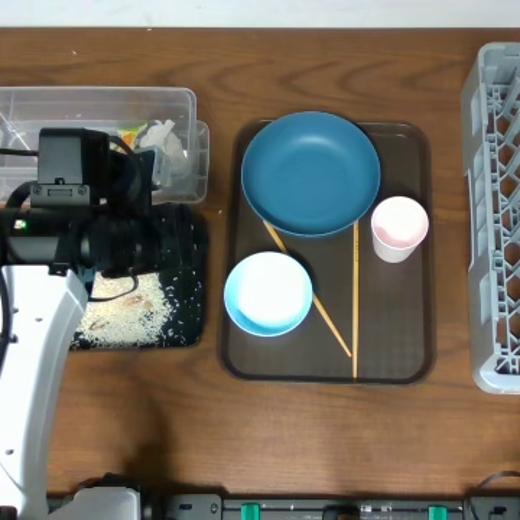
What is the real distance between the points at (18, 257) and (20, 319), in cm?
5.2
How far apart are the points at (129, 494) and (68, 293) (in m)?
0.292
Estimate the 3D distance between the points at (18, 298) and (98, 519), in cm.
23.7
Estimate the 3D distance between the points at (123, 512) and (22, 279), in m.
0.291
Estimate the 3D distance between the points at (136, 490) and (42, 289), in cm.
30.5
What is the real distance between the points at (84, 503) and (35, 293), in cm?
26.7
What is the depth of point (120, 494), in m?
0.680
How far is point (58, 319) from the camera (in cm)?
47.7
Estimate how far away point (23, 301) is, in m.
0.468
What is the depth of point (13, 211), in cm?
51.4
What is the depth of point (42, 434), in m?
0.452
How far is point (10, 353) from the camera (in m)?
0.448
